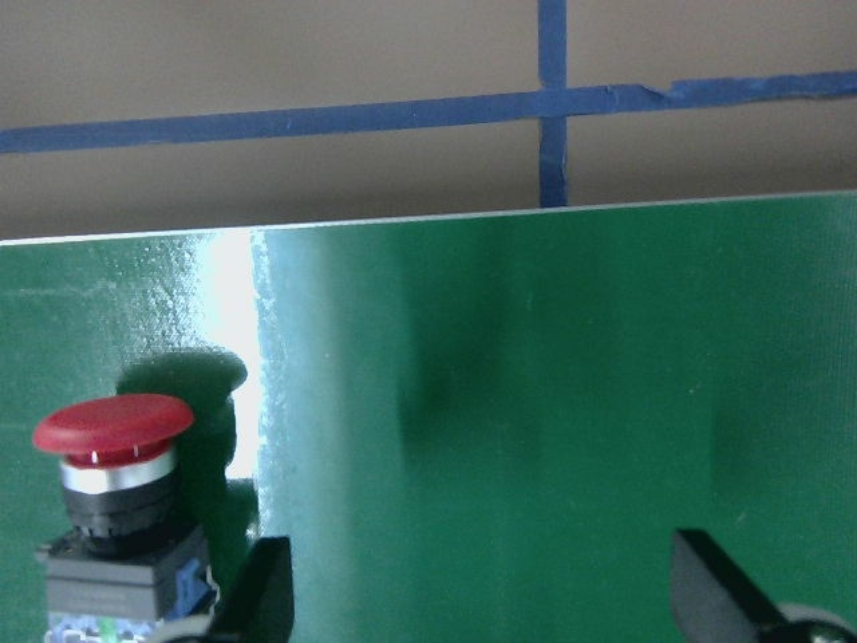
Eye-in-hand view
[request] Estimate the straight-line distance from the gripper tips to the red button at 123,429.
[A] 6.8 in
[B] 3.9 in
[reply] [B]
